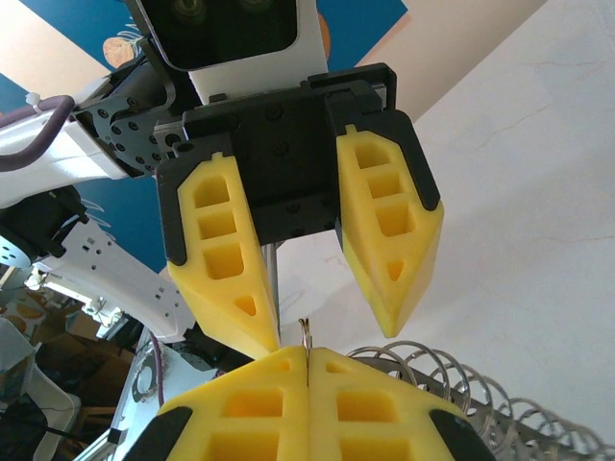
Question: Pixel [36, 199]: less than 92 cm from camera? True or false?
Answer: true

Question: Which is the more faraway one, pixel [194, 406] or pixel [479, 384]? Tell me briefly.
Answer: Of pixel [194, 406] and pixel [479, 384], the one farther from the camera is pixel [479, 384].

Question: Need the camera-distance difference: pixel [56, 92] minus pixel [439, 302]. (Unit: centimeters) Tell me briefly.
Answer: Along the optical axis, pixel [56, 92] is offset behind pixel [439, 302] by 23.8 cm.

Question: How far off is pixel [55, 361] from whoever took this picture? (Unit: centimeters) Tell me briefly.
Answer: Looking through the camera, pixel [55, 361] is about 273.4 cm away.

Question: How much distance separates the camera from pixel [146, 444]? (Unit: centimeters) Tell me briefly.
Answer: In camera coordinates, pixel [146, 444] has a depth of 5.5 cm.

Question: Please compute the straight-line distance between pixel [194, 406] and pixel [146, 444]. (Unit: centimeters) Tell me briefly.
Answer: The straight-line distance between pixel [194, 406] and pixel [146, 444] is 1.0 cm.

